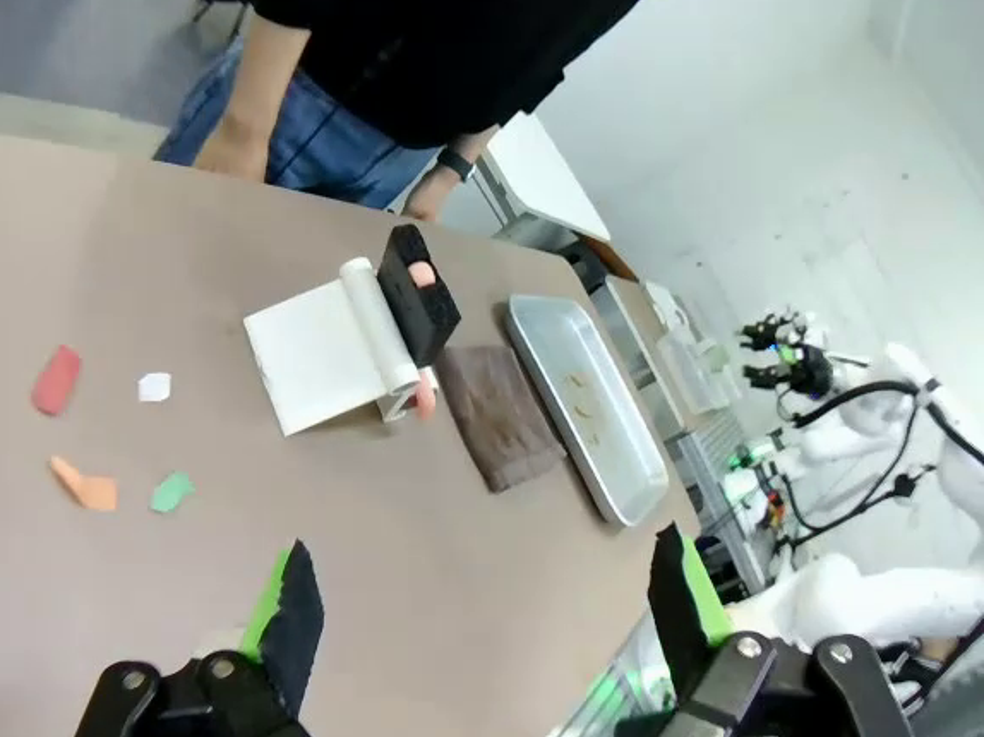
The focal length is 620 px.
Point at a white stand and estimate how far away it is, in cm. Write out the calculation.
Position in the image: (330, 352)
Edge pixels: (268, 388), (396, 329)
Apparent size = √((396 - 268)² + (388 - 329)²) = 141 px
Actual size ≈ 10.9 cm
Depth = focal length × actual size / apparent size = 620 × 10.9 / 141 = 47.9 cm
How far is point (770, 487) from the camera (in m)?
1.979
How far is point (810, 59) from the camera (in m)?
2.812
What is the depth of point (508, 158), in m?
1.331
